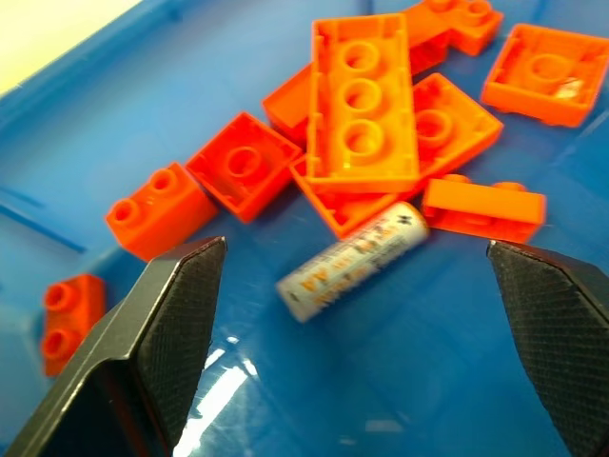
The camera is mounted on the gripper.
[INFO] the battery at (309, 289) max extent: 5.1 cm.
[INFO] line length the orange brick at (153, 221) to the battery at (309, 289): 5.7 cm.
[INFO] the battery at (309, 289) width (real): 1.4 cm.
